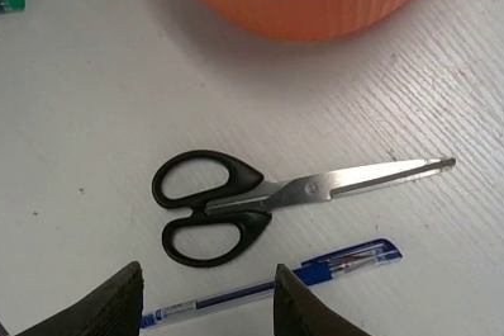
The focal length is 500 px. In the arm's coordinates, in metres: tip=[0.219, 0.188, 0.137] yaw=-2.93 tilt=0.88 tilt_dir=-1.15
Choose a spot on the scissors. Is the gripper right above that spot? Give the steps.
Scissors: at (243, 203)
Going straight down, the gripper lands at: (271, 244)
Error right in the image ~ -0.015 m
Error up in the image ~ 0.022 m
Image right, in the arm's axes = (cos(yaw), sin(yaw)) = (cos(-2.93), sin(-2.93)) = (-0.978, -0.210)
Image up, in the arm's axes = (-sin(yaw), cos(yaw)) = (0.210, -0.978)
Move = error right * image right + error up * image up = -0.015 * (-0.978, -0.210) + 0.022 * (0.210, -0.978) = (0.019, -0.018) m
New position = tip + move = (0.219, 0.188) + (0.019, -0.018) = (0.238, 0.170) m
Distance to move = sqrt(0.019**2 + (-0.018)**2) = 0.026 m
Lined up (within 0.02 m)? 0.026 >= 0.02, so no
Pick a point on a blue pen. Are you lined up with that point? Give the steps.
Blue pen: at (322, 269)
Going straight down, the gripper lands at: (271, 244)
Error right in the image ~ 0.027 m
Error up in the image ~ -0.012 m
Image right, in the arm's axes = (cos(yaw), sin(yaw)) = (cos(-2.93), sin(-2.93)) = (-0.978, -0.210)
Image up, in the arm's axes = (-sin(yaw), cos(yaw)) = (0.210, -0.978)
Move = error right * image right + error up * image up = 0.027 * (-0.978, -0.210) + (-0.012) * (0.210, -0.978) = (-0.029, 0.006) m
New position = tip + move = (0.219, 0.188) + (-0.029, 0.006) = (0.190, 0.194) m
Distance to move = sqrt((-0.029)**2 + 0.006**2) = 0.030 m
Lined up (within 0.02 m)? 0.030 >= 0.02, so no
